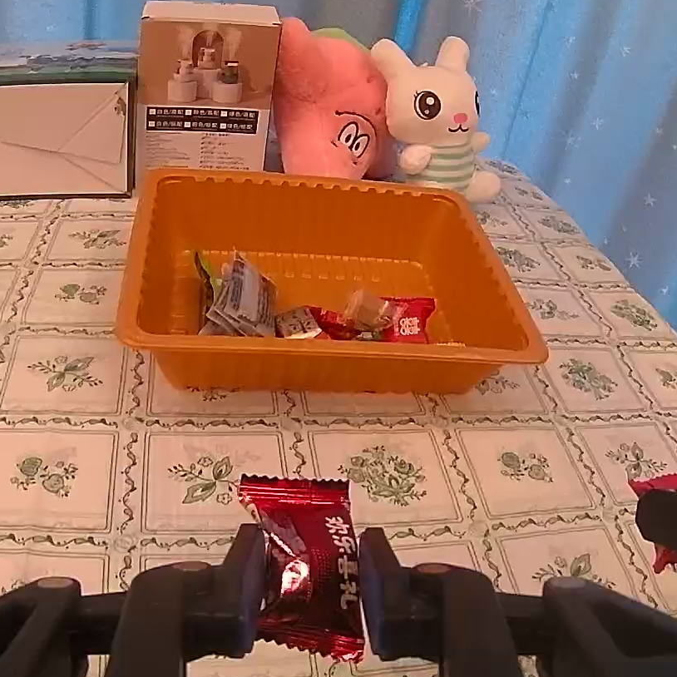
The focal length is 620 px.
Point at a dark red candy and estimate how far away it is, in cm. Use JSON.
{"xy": [304, 559], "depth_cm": 14.8}
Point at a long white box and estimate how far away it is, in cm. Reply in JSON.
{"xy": [3, 135], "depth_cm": 51.1}
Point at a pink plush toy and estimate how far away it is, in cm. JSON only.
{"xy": [328, 114], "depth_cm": 59.3}
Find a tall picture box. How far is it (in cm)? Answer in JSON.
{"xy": [207, 89], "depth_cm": 54.4}
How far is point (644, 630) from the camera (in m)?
0.077
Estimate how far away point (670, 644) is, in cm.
7.1
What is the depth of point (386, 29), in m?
0.706
